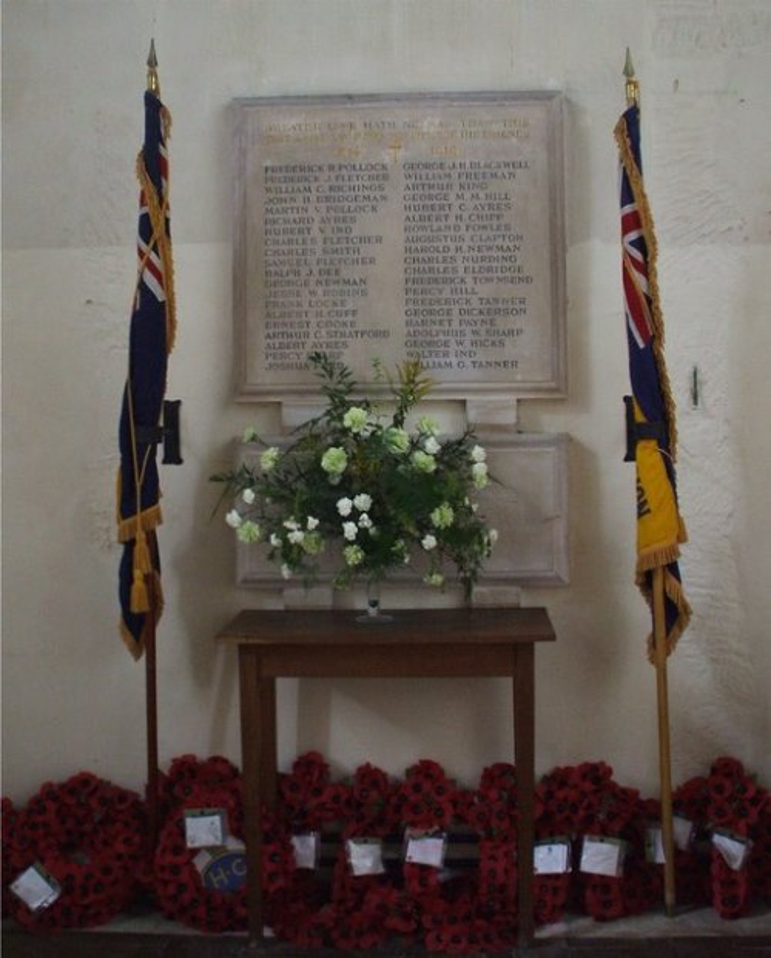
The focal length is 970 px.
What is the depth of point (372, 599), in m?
3.008
